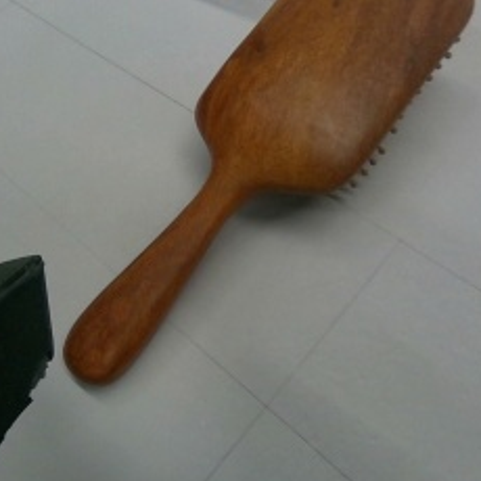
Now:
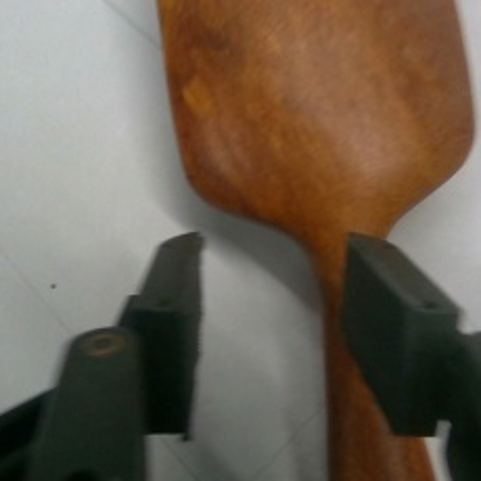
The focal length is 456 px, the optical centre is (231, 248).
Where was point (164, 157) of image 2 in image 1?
[200, 178]
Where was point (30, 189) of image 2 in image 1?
[107, 208]
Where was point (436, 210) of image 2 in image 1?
[394, 189]
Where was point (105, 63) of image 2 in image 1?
[153, 124]
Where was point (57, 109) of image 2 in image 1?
[122, 156]
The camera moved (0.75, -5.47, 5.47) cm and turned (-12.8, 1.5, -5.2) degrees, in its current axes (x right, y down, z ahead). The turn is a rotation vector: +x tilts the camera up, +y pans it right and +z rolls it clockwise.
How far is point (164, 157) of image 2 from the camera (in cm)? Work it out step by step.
In image 1: (200, 178)
Lens distortion: small
Without the rotation = (200, 178) rotated by (12.8, -1.5, 5.2) degrees = (197, 65)
Disparity in y = 65 - 157 = -92 px
Pixels from centre = 65 - 248 = -183 px
Depth = (focal length * move down - pixels from centre * move ahead) / disparity = (456 * (-5.47) - (-183) * 5.47) / (-92) = (-2494.32 - (-1001.01)) / (-92) = -1493.31 / (-92) = 16.2 cm
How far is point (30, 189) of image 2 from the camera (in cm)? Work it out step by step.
In image 1: (107, 208)
Lens distortion: small
Without the rotation = (107, 208) rotated by (12.8, -1.5, 5.2) degrees = (97, 88)
Disparity in y = 88 - 189 = -101 px
Pixels from centre = 88 - 248 = -160 px
Depth = (focal length * move down - pixels from centre * move ahead) / disparity = (456 * (-5.47) - (-160) * 5.47) / (-101) = (-2494.32 - (-875.2)) / (-101) = -1619.12 / (-101) = 16.0 cm
